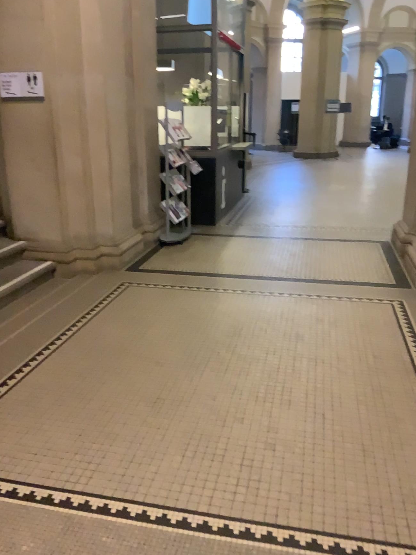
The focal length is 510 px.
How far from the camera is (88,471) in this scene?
2206 millimetres

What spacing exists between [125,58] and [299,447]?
3.96m

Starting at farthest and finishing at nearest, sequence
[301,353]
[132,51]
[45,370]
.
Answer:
[132,51]
[301,353]
[45,370]

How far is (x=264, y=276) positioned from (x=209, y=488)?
9.51 ft

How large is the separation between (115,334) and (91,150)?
6.72 feet

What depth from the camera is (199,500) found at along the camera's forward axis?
2054mm

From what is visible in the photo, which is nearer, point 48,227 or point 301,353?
point 301,353

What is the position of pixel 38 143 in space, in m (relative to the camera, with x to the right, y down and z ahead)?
(-1.55, -1.22, 4.61)

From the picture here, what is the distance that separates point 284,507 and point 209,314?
2.05m

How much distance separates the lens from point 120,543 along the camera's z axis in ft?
6.05

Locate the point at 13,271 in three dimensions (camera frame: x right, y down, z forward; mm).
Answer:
(-1689, -55, 4432)

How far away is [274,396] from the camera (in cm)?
281

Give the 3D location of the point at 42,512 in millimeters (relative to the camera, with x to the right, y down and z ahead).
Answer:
(-638, 908, 1987)

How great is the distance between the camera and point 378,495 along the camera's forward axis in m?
2.09

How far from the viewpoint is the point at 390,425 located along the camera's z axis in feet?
8.35

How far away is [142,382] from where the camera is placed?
2.94 metres

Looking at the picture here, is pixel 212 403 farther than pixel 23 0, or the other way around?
pixel 23 0

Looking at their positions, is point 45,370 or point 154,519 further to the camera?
point 45,370

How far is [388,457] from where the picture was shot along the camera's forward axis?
2.32 metres

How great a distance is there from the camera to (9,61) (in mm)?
4404

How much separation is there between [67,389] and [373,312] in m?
2.37

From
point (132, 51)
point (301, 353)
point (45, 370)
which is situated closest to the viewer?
point (45, 370)

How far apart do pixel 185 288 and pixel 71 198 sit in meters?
1.39
